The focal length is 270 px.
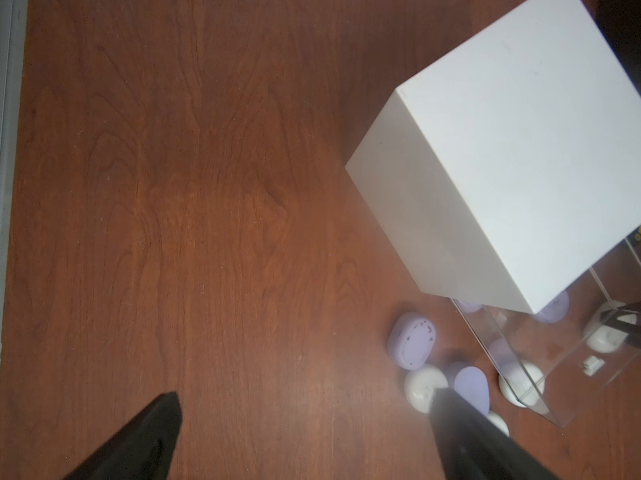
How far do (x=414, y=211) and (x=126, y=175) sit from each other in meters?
0.300

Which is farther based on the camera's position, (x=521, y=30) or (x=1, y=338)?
(x=1, y=338)

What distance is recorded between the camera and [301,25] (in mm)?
323

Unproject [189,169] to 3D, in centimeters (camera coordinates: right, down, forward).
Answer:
(-14.7, -7.3, 29.4)

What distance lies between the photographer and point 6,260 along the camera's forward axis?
0.872 ft

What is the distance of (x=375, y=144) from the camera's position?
0.232m

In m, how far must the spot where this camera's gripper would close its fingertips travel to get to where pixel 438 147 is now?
0.159

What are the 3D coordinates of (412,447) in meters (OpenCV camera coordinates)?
(0.105, 0.226, 0.313)

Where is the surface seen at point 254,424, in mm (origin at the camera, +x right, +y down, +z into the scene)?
(-73, 189, 289)

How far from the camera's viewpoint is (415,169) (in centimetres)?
20.3

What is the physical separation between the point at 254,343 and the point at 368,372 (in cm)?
13.4

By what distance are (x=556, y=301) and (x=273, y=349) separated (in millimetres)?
333

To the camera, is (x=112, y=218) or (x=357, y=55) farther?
(x=357, y=55)

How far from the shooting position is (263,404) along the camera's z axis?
292mm

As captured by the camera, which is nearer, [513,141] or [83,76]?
[513,141]

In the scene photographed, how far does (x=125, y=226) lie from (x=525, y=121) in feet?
1.203

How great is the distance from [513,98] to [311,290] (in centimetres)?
23.3

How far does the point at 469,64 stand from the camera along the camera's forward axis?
0.610ft

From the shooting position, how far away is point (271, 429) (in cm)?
29.2

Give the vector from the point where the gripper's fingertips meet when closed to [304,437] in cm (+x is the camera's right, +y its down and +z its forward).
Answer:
(-1.5, 15.4, 20.2)

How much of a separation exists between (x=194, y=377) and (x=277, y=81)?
1.071ft

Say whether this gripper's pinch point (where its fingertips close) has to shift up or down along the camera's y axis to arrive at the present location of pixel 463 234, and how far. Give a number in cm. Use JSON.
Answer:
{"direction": "up", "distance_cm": 5.5}

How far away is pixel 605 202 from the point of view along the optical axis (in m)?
0.194

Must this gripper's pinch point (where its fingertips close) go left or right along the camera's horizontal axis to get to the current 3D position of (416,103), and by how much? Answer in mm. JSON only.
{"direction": "right", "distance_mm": 66}

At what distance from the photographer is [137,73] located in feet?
0.960
